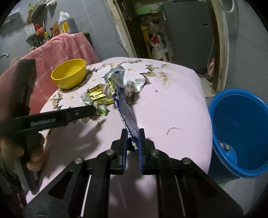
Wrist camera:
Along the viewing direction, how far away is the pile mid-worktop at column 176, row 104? Approx. 17.0 cm.
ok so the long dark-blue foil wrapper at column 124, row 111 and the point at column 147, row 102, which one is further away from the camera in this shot The point at column 147, row 102.
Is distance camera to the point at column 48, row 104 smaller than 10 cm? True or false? False.
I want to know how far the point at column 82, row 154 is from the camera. Approx. 13.5 cm.
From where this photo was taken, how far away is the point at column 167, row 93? Approx. 19.3 cm.
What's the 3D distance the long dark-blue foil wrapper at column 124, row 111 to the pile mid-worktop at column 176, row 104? Approx. 9.3 cm.
